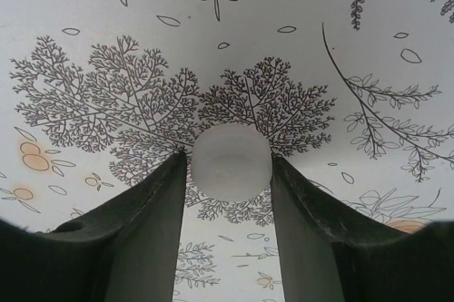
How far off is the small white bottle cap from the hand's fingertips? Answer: 0.015 metres
